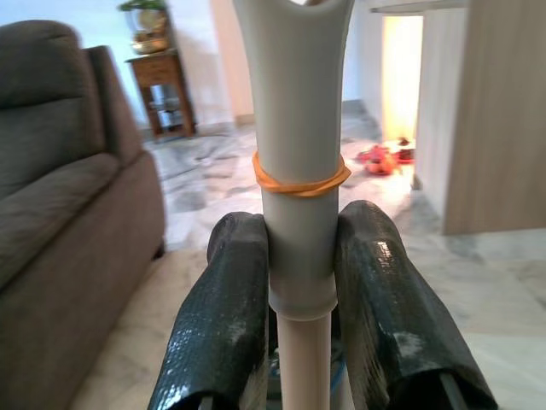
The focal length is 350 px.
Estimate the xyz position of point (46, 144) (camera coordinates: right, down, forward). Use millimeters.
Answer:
(-654, -171, 987)

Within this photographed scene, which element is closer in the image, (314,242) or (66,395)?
(314,242)

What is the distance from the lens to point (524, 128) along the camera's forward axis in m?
1.105

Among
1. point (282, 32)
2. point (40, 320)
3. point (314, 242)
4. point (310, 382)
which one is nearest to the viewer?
point (282, 32)

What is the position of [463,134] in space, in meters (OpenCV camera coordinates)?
(0.613, -0.230, 1.132)

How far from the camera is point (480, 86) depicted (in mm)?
1049

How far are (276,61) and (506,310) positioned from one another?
46.70 inches

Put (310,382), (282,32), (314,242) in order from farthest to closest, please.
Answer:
1. (310,382)
2. (314,242)
3. (282,32)

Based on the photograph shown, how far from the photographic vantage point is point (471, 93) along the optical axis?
3.484ft

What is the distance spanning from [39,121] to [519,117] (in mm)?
1438

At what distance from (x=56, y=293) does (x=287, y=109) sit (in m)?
0.969

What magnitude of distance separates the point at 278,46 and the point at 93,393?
116.2cm

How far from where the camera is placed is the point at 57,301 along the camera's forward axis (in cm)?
84.5

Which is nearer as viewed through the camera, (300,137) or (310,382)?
(300,137)

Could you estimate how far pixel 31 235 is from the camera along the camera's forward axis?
82.6 cm

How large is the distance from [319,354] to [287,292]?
0.103 feet

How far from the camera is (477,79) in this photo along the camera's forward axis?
1.039m

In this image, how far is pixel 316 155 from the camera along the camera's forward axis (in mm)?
77

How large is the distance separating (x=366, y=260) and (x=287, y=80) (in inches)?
1.57

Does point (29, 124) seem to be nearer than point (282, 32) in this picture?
No

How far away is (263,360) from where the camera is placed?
0.238ft

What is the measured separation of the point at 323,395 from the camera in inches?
5.10

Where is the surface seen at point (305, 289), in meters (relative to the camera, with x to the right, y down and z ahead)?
(0.008, 0.023, 0.096)
